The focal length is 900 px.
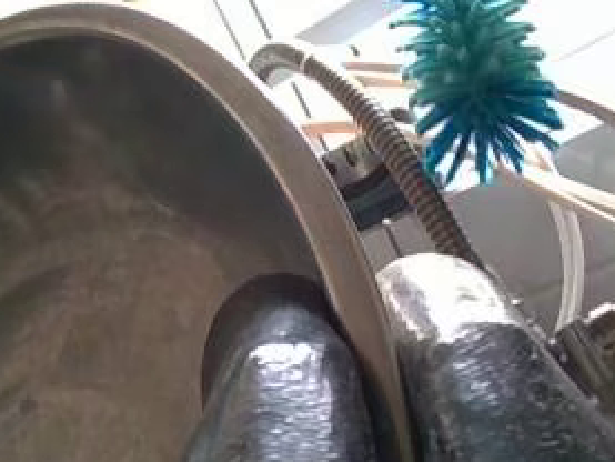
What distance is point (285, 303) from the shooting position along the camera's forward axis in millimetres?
85

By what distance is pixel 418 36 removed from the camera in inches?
14.58

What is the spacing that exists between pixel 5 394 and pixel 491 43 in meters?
0.239

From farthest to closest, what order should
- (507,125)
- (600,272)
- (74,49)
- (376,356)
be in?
(600,272), (507,125), (74,49), (376,356)

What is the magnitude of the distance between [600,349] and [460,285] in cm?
26.6

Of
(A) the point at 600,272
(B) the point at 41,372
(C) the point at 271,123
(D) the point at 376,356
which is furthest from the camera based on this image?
(A) the point at 600,272

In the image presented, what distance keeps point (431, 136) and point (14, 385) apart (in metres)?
0.227

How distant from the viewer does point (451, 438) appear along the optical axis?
65mm

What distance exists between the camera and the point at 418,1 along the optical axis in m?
0.369

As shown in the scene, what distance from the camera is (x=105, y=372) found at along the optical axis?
0.161m

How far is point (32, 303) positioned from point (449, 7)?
23.6 cm

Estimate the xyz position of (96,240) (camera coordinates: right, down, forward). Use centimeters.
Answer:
(-4.1, 0.2, 16.9)

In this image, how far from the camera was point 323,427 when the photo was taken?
0.064m

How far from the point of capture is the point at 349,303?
0.081 m

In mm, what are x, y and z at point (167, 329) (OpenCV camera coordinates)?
(-25, 17, 152)

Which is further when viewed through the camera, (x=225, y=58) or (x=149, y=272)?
(x=149, y=272)

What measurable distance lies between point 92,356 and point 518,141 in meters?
0.232

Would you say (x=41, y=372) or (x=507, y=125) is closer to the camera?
(x=41, y=372)

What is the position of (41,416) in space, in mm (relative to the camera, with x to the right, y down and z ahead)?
(-54, 37, 170)

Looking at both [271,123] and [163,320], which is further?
[163,320]

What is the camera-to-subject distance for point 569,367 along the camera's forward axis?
1.085ft

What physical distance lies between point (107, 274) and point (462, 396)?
11.1 cm

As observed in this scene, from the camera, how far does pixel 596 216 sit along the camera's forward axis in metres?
0.433
